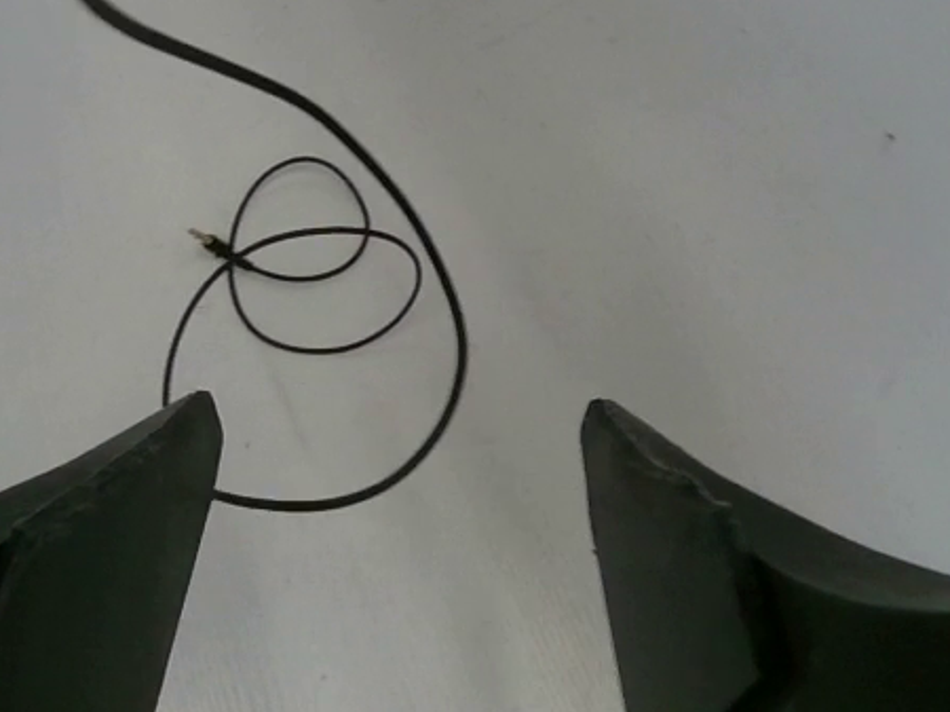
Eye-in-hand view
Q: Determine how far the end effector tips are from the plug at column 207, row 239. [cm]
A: Estimated at 24.6 cm.
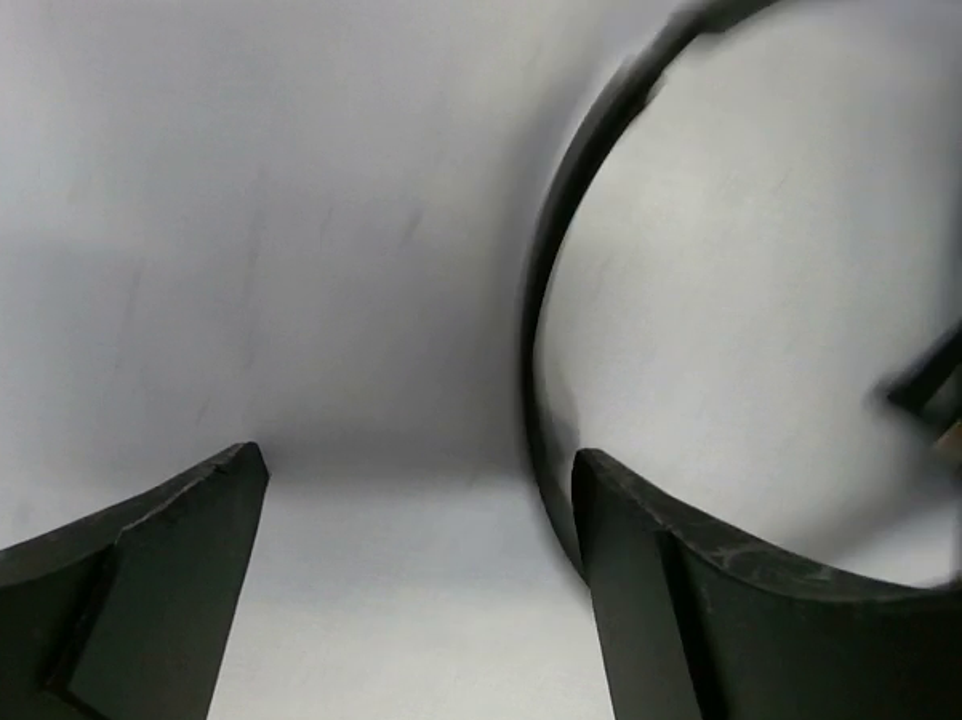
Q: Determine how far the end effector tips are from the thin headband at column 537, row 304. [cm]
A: Estimated at 4.6 cm.
